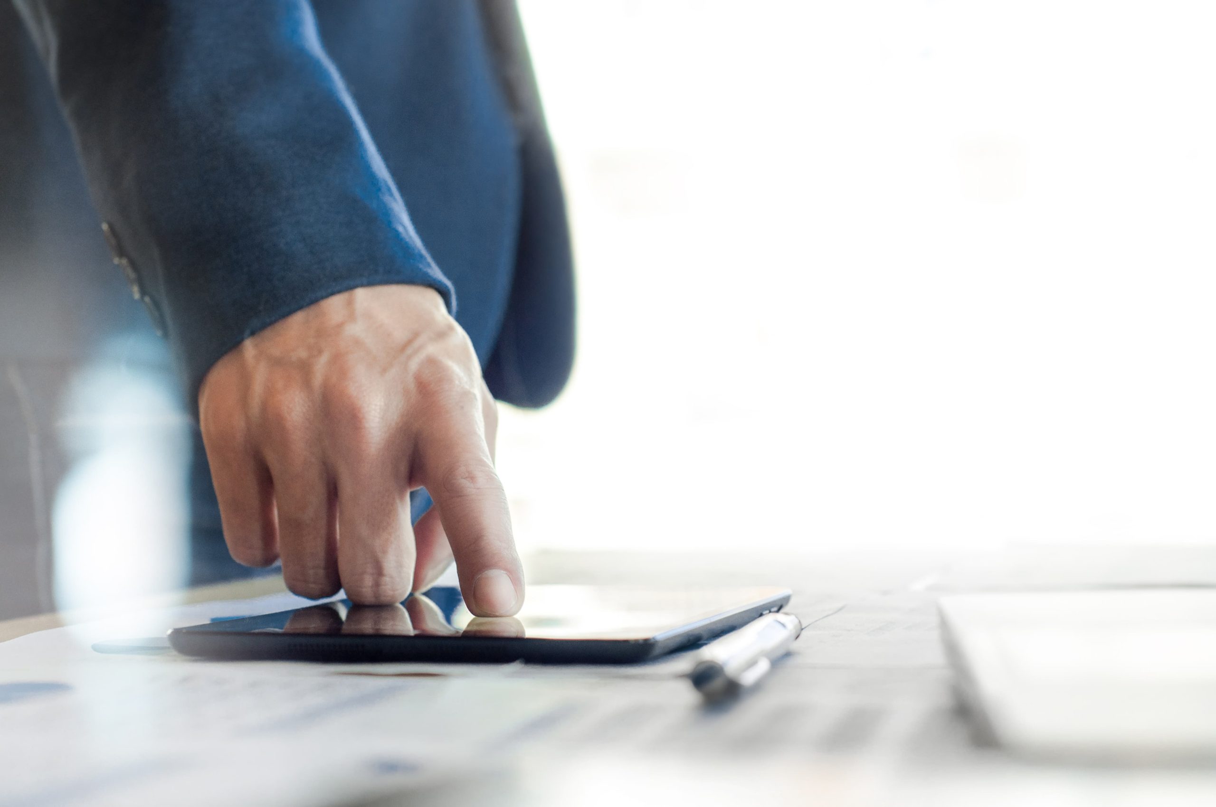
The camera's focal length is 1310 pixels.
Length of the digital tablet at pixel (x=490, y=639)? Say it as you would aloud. twenty-three centimetres
